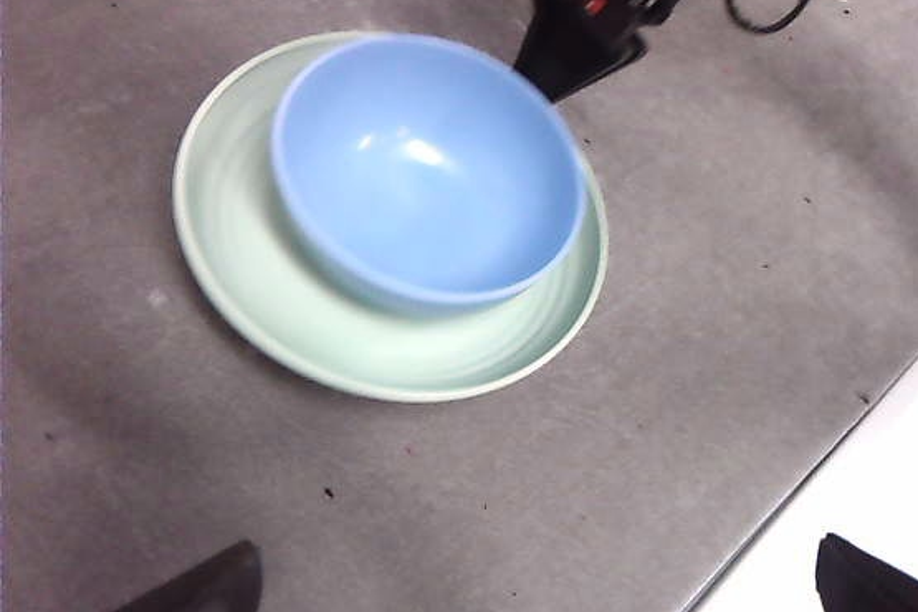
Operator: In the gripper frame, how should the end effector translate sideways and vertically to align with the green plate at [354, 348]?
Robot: 3.7 in left, 1.8 in down
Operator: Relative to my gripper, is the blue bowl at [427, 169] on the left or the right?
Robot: left
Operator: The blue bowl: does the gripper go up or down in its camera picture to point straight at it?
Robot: up
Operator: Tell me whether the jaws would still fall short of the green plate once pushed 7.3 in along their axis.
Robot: yes
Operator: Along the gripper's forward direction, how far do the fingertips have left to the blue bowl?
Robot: around 12.9 in
